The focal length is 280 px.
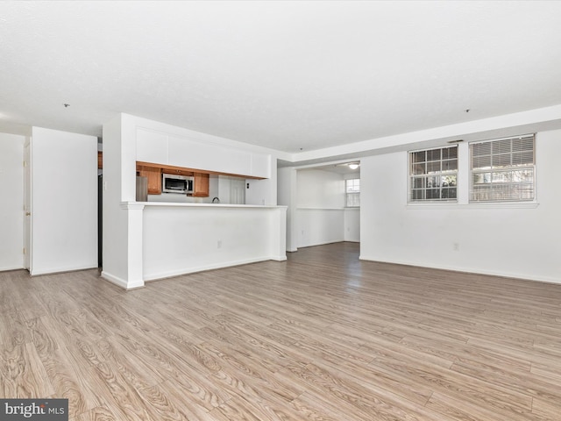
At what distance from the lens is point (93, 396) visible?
1.55 m

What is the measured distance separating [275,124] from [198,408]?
3727 mm

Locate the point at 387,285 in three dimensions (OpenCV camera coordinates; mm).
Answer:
(1498, 1046, 3943)

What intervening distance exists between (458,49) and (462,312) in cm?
246

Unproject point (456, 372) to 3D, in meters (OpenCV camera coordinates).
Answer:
(1.12, 1.03, 1.80)

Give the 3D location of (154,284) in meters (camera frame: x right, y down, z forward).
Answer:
(-1.75, 1.03, 3.94)

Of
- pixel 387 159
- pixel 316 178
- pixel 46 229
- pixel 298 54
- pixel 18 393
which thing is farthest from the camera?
pixel 316 178

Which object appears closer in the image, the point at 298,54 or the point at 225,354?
the point at 225,354

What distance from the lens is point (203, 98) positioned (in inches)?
131

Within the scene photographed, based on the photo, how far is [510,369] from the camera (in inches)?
72.1

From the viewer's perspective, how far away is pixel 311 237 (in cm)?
861

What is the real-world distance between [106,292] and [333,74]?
3.68 m

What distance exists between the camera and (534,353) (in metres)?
2.05

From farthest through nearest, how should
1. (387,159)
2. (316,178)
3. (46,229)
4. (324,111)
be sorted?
(316,178)
(387,159)
(46,229)
(324,111)

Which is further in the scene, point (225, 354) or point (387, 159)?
point (387, 159)

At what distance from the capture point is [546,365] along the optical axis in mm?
1884

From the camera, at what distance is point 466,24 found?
2018mm

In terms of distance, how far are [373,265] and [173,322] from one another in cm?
402

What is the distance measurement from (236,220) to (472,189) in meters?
4.25

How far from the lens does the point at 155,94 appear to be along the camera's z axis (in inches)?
125

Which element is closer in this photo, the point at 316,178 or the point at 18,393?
the point at 18,393

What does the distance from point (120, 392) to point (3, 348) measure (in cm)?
123

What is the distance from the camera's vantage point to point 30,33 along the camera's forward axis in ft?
6.82
